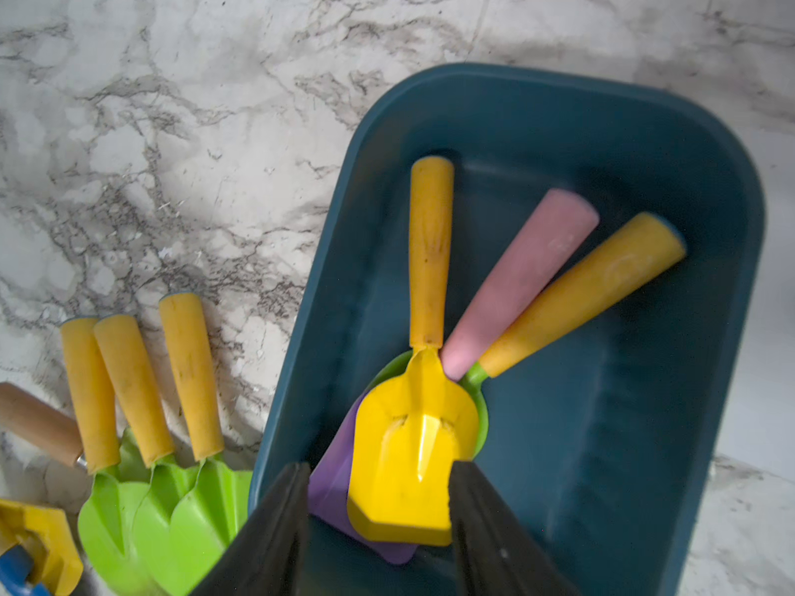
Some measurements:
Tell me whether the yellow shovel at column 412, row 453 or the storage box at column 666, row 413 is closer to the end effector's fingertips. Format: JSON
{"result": "yellow shovel"}

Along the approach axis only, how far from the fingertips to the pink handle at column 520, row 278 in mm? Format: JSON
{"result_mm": 82}

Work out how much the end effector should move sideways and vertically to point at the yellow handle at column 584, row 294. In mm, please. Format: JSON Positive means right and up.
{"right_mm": 97, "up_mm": 20}

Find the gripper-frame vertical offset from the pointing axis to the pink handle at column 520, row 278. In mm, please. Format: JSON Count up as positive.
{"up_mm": 24}

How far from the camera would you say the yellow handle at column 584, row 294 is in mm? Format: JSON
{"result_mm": 154}

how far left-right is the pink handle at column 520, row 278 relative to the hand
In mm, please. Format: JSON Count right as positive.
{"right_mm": 70}

